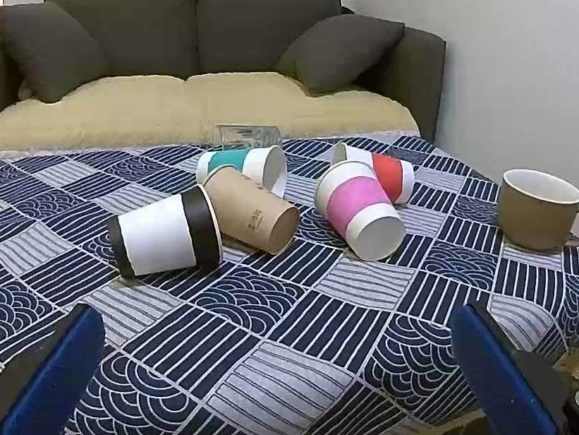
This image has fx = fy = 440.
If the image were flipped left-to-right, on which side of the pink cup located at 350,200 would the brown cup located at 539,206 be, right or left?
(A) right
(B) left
B
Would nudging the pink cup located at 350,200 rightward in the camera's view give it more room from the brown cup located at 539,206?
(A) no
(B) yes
A
